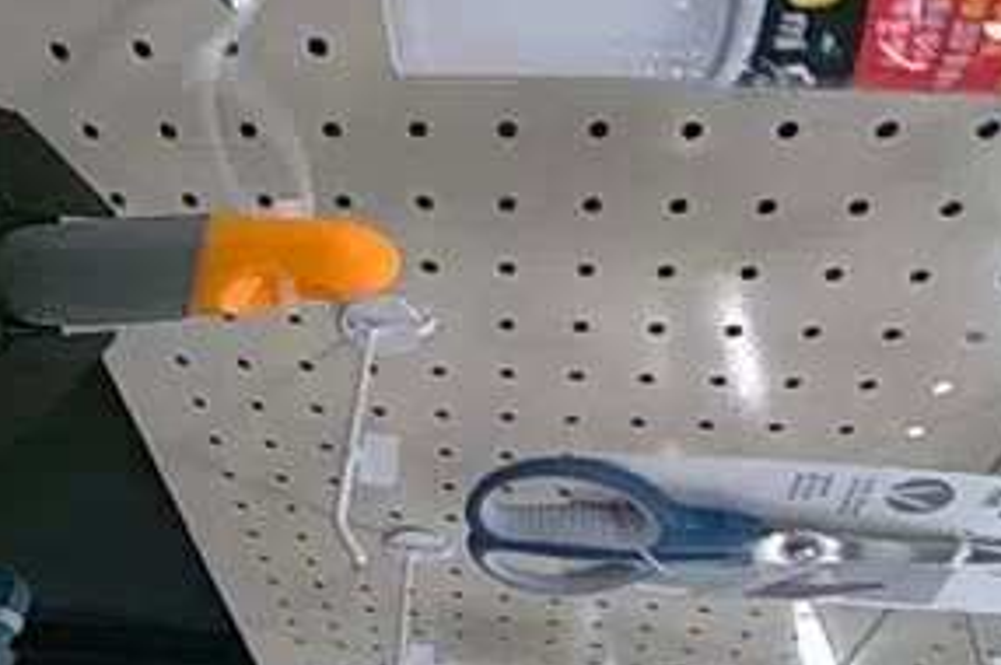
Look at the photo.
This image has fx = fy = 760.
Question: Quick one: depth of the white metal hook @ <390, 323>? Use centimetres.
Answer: 30.4

